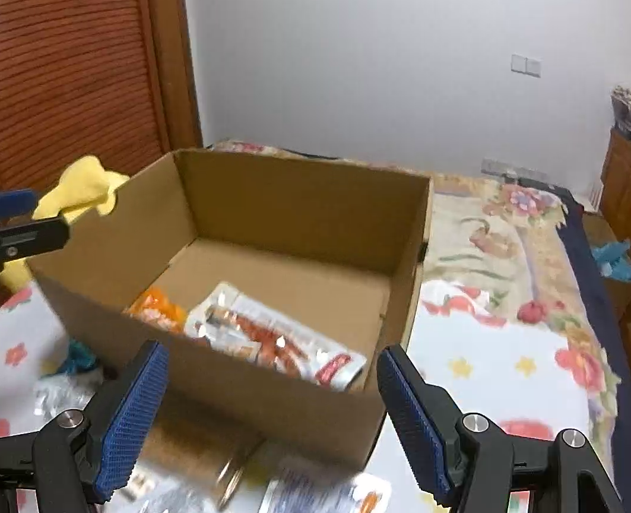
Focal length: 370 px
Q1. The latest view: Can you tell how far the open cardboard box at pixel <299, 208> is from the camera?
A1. Somewhere near 16 inches.

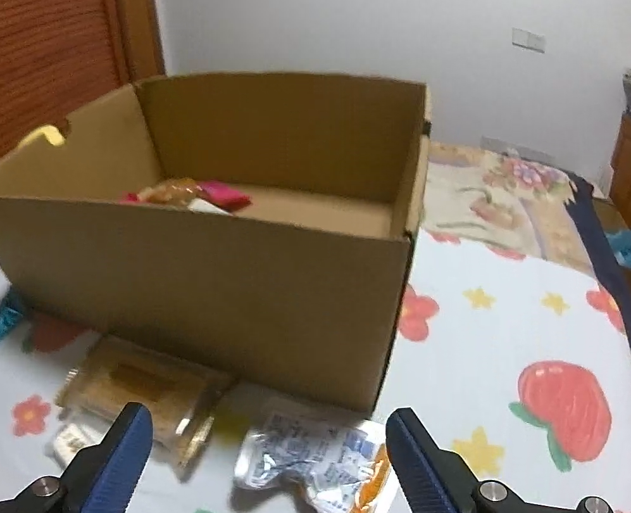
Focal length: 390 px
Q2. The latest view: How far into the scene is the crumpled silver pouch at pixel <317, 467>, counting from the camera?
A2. Somewhere near 6 inches.

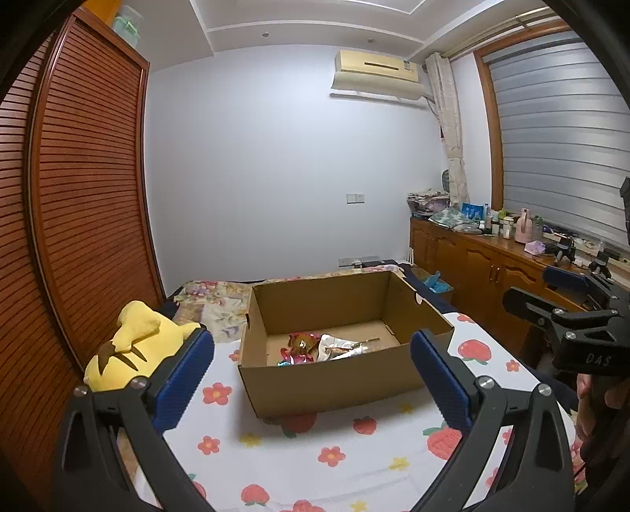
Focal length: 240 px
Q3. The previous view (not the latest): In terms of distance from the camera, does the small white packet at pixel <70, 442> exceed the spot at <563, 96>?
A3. no

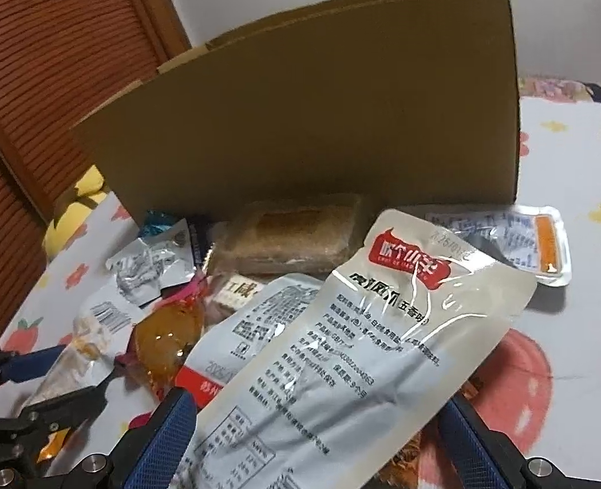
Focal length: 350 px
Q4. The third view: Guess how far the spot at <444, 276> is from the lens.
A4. About 71 inches.

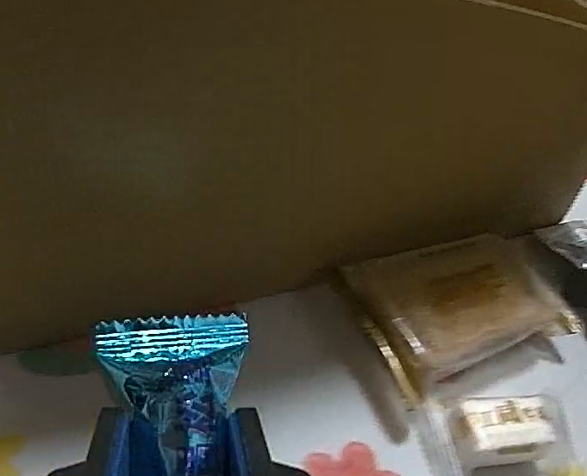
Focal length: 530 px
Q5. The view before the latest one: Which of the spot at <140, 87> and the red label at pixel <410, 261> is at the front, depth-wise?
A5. The red label at pixel <410, 261> is nearer the lens.

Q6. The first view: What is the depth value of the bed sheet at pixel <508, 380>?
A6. The camera is 11 inches from the bed sheet at pixel <508, 380>.

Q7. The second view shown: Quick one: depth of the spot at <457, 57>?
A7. 65 inches.

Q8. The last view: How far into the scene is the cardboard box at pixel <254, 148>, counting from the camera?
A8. 6 inches.

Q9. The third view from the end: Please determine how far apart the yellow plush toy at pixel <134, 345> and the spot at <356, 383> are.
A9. 24 inches

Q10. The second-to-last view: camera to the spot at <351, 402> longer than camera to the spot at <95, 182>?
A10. no

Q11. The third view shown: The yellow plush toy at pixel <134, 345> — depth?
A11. That's 20 inches.

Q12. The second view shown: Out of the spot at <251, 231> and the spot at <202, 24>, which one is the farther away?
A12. The spot at <202, 24> sits farther back.

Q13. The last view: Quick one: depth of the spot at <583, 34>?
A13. Maybe 7 inches.

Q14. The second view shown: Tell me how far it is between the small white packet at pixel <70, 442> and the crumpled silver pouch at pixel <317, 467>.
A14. About 5 inches.

